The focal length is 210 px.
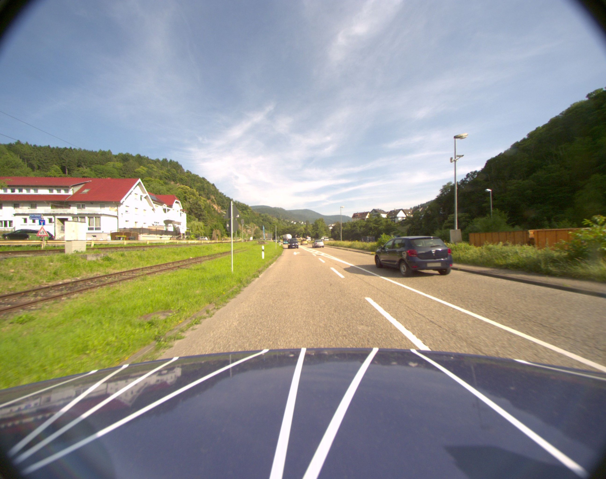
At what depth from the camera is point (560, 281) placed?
6393 millimetres

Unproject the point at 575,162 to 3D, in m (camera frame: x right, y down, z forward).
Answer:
(84.03, -24.49, 65.88)

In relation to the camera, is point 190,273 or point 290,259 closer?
point 190,273

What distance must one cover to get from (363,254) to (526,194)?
265 feet

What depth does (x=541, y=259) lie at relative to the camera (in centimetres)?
721

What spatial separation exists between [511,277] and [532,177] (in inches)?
3725

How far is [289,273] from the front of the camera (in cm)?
1096

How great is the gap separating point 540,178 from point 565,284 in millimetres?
96747

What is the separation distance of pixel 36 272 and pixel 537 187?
106108mm

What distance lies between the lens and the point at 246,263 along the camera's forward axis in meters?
14.4

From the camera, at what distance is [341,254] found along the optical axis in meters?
21.9

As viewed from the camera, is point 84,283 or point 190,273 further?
point 190,273

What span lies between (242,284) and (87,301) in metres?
4.30

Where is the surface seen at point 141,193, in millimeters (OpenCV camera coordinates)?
(-31601, -9464, 41306)

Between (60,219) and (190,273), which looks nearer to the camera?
(190,273)

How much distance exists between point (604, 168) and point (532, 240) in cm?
7977

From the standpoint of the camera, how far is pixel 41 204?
114 ft

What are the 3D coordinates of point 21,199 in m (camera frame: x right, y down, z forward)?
(-45.44, -6.80, 34.17)

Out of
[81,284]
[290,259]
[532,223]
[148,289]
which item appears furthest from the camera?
[532,223]

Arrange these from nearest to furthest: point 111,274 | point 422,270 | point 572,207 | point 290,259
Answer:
1. point 422,270
2. point 111,274
3. point 290,259
4. point 572,207

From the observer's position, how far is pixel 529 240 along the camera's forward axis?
18.2 meters

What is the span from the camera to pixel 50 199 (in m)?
34.4

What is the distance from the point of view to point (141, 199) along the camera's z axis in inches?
1671
